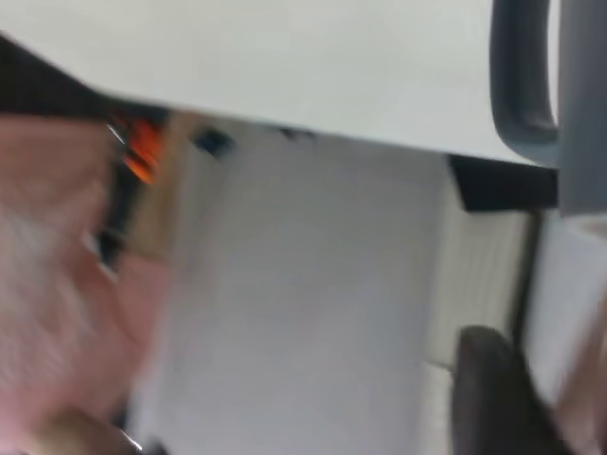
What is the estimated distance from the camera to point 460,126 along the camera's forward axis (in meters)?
0.52

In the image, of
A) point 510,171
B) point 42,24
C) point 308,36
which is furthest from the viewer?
point 510,171

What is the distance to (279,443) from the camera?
150.8 cm

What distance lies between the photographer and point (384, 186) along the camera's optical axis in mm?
1489

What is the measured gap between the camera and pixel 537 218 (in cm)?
117.4

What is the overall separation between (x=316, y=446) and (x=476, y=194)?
2.266 ft

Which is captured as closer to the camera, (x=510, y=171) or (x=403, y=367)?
(x=510, y=171)

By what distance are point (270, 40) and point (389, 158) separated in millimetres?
1129

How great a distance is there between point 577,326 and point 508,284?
0.23 m

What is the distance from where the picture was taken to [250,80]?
480 mm

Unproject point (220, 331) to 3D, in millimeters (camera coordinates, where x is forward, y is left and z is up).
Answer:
(1525, 193, -244)

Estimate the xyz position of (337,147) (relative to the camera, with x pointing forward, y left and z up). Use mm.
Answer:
(1503, -77, 183)

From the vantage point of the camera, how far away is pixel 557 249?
1072 millimetres

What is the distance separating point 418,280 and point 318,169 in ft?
1.11

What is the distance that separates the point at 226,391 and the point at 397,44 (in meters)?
1.28

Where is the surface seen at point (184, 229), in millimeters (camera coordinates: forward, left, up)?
(1537, 280, -4)

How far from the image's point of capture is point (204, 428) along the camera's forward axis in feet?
5.01

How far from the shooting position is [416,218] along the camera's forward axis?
1.48 m

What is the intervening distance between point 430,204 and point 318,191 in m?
0.25

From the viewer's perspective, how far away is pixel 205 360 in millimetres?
1528

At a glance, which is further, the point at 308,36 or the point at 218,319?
the point at 218,319

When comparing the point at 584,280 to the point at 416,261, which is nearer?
the point at 584,280

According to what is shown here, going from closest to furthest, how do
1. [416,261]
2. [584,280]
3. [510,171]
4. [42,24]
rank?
[42,24], [584,280], [510,171], [416,261]
